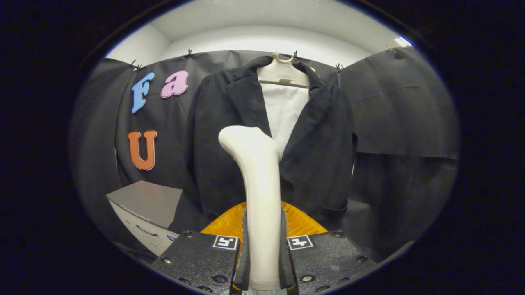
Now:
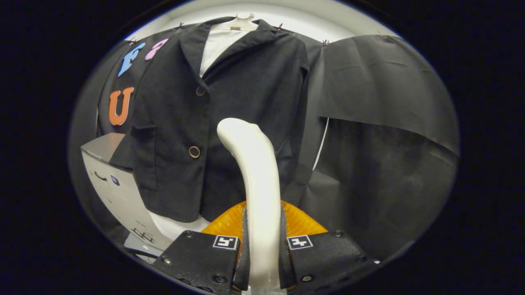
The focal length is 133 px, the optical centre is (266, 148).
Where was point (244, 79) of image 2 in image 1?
[318, 156]
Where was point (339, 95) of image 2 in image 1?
[364, 128]
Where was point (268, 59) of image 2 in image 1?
[332, 128]
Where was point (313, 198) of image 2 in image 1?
[348, 222]
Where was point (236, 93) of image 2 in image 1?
[314, 171]
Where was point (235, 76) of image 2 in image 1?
[311, 154]
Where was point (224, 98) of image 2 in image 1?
[305, 179]
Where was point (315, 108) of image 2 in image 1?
hidden
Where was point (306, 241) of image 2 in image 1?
on the gripper
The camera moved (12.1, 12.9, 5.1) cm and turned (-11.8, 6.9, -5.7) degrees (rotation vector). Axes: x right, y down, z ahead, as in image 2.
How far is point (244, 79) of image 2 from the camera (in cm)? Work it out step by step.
Same point in image 1: (318, 156)
Lens distortion: too large to triangulate
Estimated depth: about 22.3 cm
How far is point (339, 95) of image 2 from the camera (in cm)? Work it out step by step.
Same point in image 1: (364, 128)
Lens distortion: too large to triangulate
Estimated depth: about 59.3 cm
